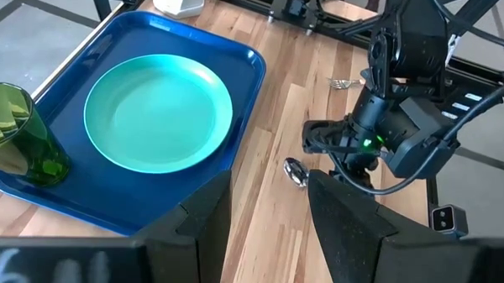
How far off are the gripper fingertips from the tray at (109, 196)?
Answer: Approx. 40 centimetres.
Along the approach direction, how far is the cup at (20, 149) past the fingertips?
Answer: Approx. 20 centimetres.
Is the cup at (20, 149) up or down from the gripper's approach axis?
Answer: Down.
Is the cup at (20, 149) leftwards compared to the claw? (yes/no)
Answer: Yes.
